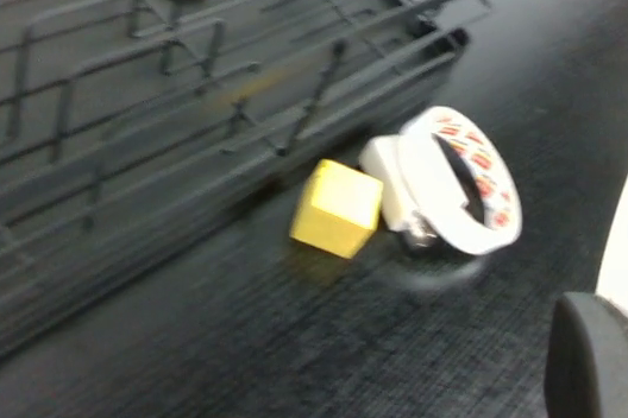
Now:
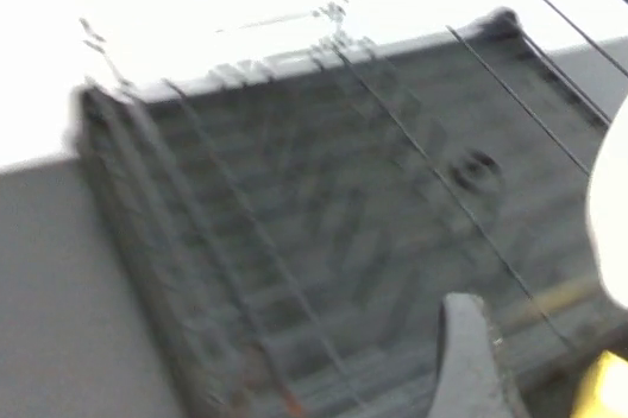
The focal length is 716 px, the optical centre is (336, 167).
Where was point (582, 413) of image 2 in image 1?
[301, 224]
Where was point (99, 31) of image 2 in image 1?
out of view
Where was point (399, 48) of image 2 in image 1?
out of view
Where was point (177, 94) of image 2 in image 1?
out of view
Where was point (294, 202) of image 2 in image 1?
out of view
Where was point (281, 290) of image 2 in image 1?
out of view
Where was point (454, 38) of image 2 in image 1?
out of view
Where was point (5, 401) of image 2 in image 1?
out of view
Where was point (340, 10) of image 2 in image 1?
out of view
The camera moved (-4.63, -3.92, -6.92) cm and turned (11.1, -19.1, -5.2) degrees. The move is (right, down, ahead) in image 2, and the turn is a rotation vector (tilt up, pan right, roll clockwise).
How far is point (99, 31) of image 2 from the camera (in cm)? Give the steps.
Same point in image 1: out of view, so can't triangulate
Depth by eye: about 52.4 cm
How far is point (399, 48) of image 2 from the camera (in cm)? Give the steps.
Same point in image 1: out of view, so can't triangulate
Depth by eye: about 72.2 cm
